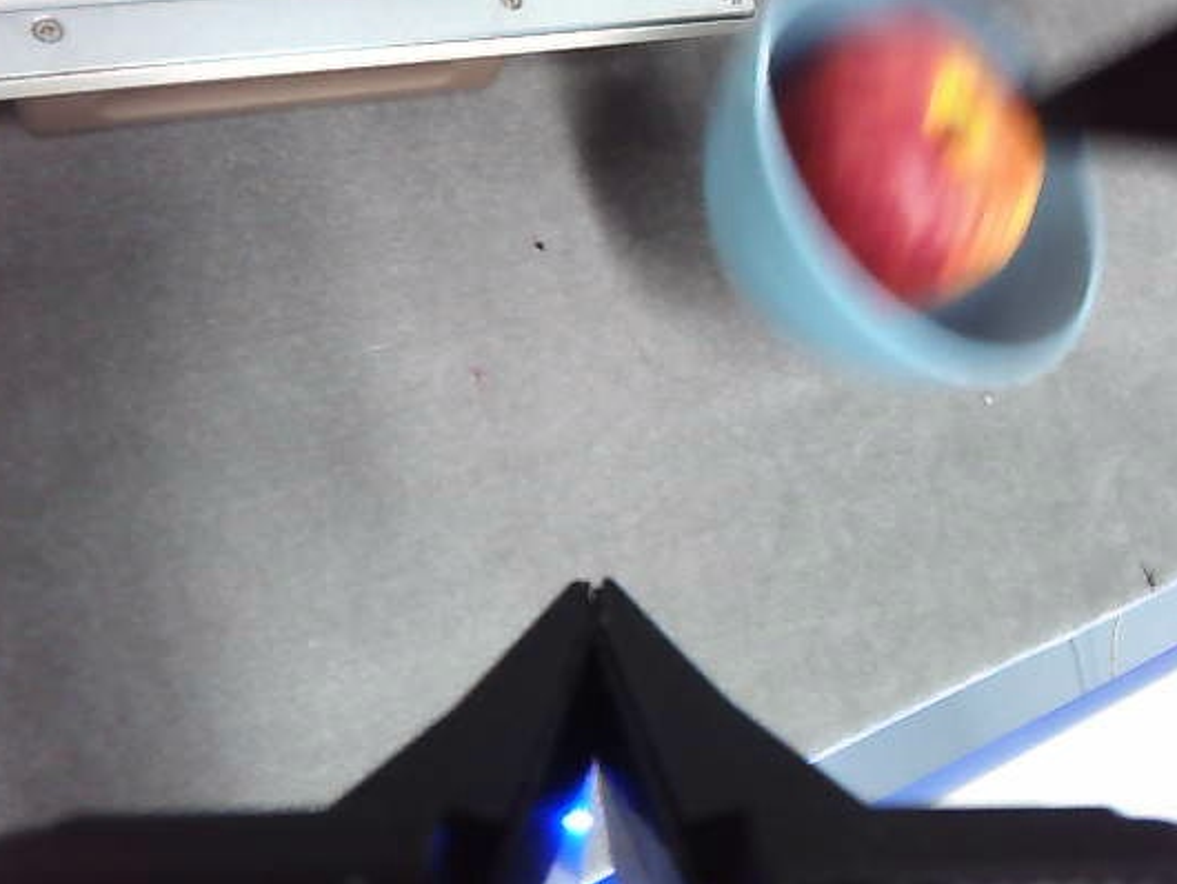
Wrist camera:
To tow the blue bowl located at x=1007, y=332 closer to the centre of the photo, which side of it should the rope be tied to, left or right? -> Left.
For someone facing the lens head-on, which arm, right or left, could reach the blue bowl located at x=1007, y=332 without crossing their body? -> Left.
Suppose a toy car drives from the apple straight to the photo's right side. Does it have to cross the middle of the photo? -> No.
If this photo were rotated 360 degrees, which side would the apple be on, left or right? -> Right.
